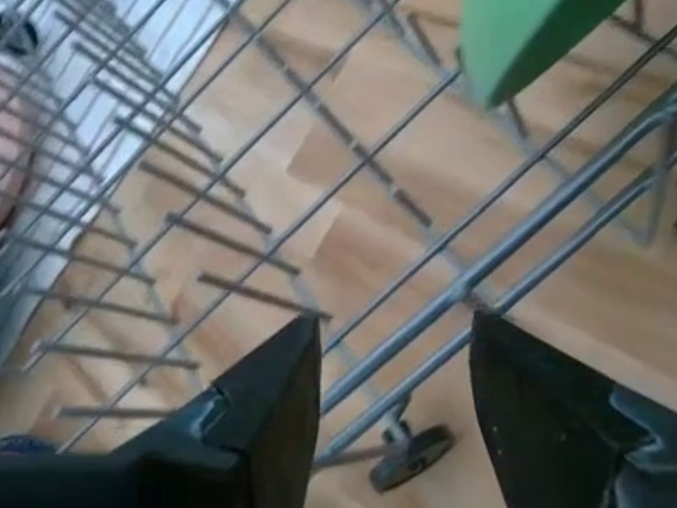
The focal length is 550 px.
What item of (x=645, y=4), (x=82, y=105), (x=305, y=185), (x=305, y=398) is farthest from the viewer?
(x=82, y=105)

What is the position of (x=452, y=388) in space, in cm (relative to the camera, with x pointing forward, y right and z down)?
(28.4, 5.9, 6.9)

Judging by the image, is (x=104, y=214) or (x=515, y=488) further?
(x=104, y=214)

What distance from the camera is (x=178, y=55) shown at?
0.447m

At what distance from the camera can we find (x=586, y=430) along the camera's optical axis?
0.209 ft

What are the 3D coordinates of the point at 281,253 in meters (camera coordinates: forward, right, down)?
(0.354, -0.036, -0.001)

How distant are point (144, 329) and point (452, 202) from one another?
22.7 centimetres

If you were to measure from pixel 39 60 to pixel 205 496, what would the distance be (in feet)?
1.949

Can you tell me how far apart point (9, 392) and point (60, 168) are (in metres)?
0.182

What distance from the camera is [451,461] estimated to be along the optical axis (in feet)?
0.906

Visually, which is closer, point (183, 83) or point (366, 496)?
point (366, 496)

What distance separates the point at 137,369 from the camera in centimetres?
37.6

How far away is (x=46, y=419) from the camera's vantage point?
0.406 m

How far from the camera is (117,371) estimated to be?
1.261ft

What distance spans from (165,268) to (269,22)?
199mm

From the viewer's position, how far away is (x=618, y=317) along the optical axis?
0.845 ft

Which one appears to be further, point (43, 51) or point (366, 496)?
point (43, 51)

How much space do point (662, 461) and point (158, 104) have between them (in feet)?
1.412

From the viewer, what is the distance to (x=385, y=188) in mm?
331

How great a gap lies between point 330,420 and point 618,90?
0.775ft

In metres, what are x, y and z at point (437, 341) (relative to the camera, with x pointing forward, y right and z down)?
(0.292, 0.053, 0.046)

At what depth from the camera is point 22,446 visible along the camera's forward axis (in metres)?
0.399

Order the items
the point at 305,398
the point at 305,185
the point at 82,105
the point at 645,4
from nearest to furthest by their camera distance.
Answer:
the point at 305,398 < the point at 645,4 < the point at 305,185 < the point at 82,105
